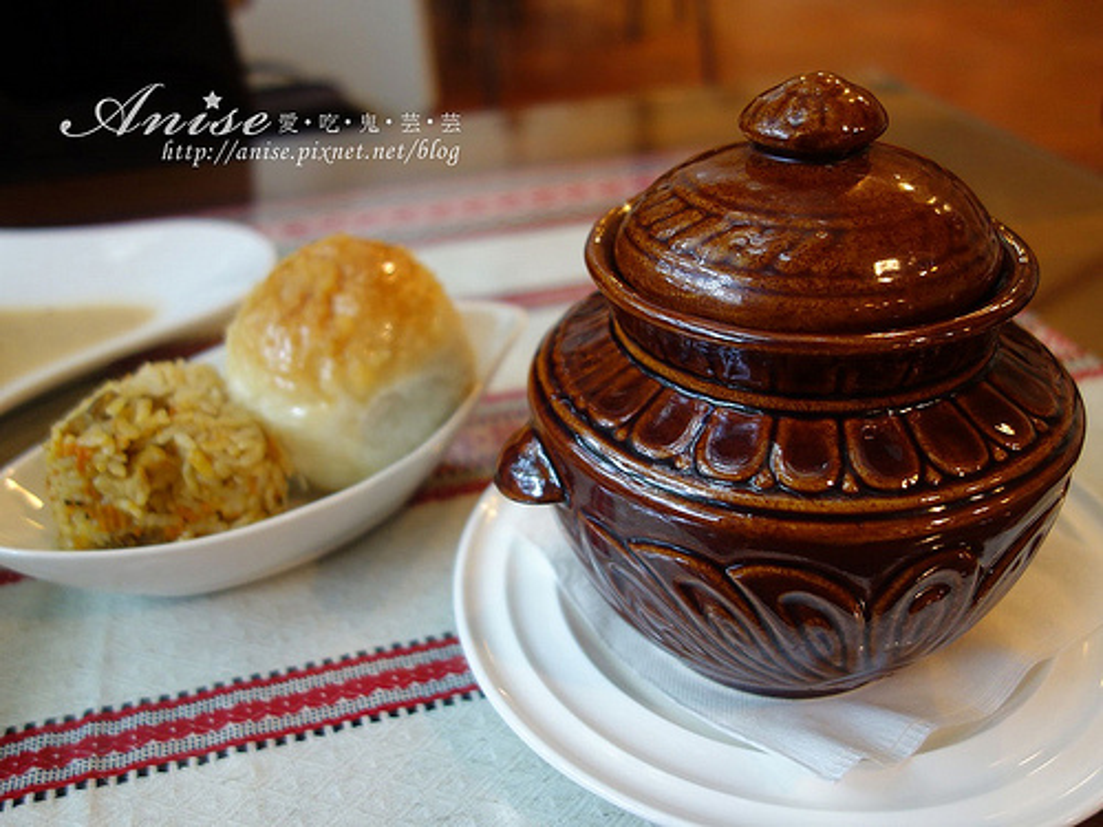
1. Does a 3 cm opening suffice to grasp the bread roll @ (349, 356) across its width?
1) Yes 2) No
2
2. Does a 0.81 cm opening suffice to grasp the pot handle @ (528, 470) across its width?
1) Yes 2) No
2
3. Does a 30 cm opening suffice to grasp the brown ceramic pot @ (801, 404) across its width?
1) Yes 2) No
1
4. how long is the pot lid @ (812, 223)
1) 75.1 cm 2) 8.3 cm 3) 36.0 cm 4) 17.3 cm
2
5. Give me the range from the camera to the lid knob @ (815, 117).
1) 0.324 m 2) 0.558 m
1
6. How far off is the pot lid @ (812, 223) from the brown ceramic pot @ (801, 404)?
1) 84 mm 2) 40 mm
2
